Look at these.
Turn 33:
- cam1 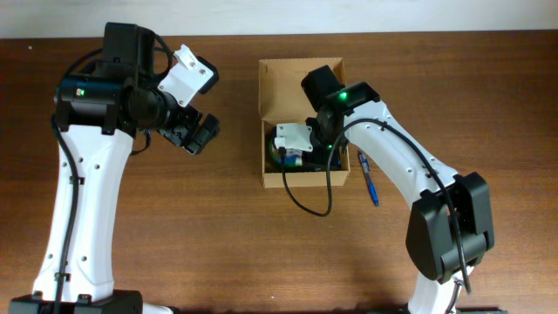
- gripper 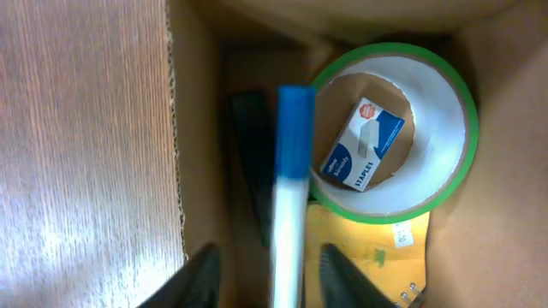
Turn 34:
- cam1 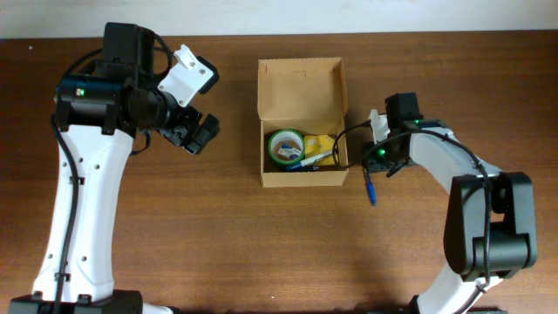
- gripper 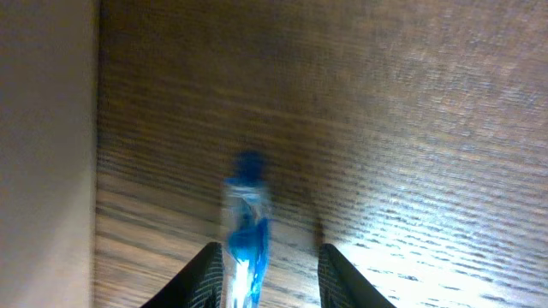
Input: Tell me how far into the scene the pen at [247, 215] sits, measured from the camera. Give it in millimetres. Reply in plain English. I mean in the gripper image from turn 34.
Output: It's 102 millimeters away.
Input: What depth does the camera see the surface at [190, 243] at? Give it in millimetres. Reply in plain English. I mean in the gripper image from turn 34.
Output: Roughly 108 millimeters.
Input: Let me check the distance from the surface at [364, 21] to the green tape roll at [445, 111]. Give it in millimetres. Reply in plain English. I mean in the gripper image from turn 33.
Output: 63 millimeters
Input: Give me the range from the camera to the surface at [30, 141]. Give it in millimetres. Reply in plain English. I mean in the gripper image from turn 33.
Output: The depth is 191 millimeters.
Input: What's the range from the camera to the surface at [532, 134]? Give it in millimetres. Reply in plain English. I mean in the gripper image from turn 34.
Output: Depth: 84 millimeters.
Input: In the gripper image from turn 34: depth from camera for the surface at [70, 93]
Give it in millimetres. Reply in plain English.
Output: 89 millimeters or so.
